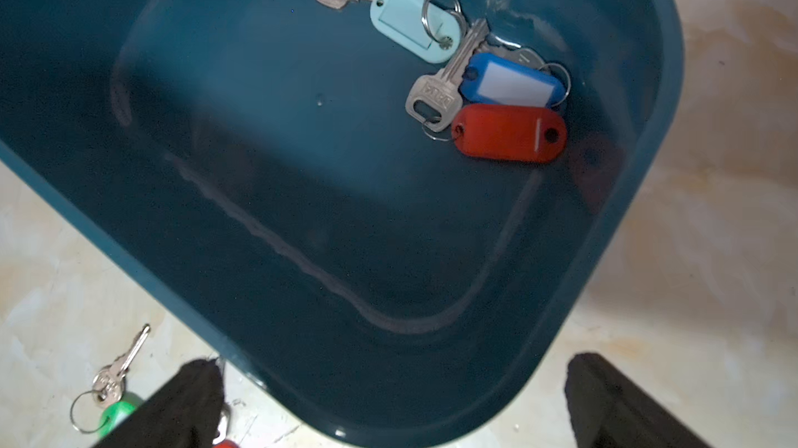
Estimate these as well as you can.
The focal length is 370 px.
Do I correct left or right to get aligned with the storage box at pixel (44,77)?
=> left
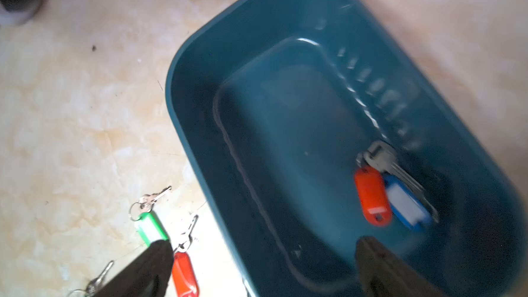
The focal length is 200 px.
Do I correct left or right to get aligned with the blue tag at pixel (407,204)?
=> right
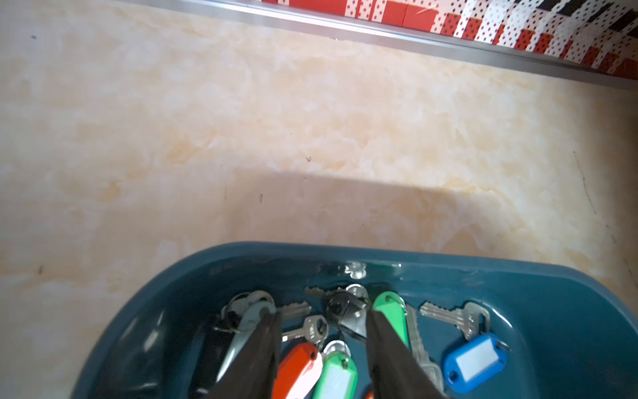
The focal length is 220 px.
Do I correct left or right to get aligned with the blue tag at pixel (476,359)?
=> right
